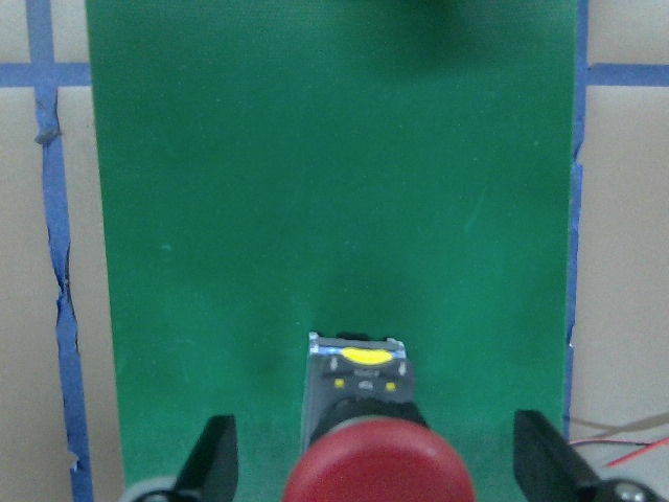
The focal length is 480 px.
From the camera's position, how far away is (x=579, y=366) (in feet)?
0.799

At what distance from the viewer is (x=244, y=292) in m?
0.155

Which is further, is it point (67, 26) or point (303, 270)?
point (67, 26)

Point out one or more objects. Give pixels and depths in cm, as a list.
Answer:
- red cap (374,468): 12.0 cm

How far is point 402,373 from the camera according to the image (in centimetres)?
15.6

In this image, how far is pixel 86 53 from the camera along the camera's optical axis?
8.27 inches

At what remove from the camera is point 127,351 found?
6.06 inches

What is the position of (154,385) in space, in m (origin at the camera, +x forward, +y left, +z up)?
(0.156, 0.060, -0.045)

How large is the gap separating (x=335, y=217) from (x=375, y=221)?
0.043 feet

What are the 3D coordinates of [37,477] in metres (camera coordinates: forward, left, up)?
(0.232, 0.147, -0.111)

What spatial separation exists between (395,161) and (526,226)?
0.048 m

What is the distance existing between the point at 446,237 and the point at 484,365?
0.046 meters

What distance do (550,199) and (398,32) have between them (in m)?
0.072

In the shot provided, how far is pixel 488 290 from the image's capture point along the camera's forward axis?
161 mm

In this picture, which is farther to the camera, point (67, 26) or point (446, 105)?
point (67, 26)

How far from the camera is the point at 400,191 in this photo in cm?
15.5

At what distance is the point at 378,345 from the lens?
160 mm
